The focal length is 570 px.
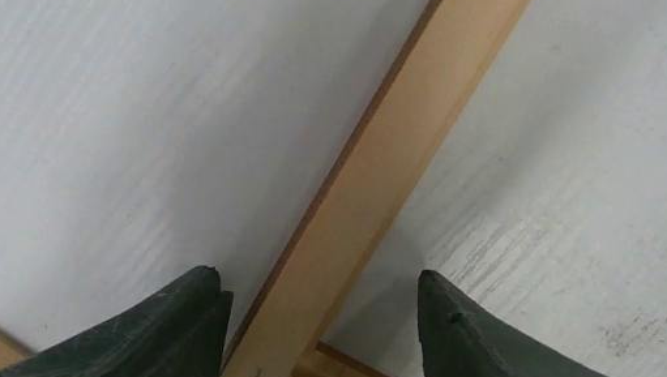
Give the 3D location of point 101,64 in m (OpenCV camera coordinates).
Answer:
(-0.056, -0.030, 0.138)

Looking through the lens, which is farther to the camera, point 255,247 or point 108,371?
point 255,247

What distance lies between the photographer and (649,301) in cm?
15.5

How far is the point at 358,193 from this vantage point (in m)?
0.130

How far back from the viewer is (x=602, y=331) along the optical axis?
0.156 m

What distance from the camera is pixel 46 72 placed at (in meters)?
0.138

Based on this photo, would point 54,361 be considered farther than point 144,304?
No

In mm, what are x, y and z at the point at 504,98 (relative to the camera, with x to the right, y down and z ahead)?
(43, -22, 142)

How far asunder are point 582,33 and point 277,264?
0.312ft

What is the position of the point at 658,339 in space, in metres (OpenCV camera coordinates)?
(0.093, 0.043, 0.157)

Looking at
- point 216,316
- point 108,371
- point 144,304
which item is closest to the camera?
point 108,371

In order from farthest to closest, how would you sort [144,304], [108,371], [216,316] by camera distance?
[216,316], [144,304], [108,371]

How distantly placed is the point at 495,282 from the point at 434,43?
2.64 inches

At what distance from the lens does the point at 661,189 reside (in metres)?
0.148

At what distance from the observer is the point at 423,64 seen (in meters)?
0.125

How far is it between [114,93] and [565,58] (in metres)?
0.112

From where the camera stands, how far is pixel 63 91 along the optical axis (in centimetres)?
13.9

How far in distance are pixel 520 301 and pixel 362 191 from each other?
59 mm

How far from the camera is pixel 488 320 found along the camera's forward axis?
103mm

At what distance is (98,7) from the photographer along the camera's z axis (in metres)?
0.136

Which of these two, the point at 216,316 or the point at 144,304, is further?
the point at 216,316

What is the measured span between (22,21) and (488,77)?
0.113 meters

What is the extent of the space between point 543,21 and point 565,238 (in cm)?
5.6
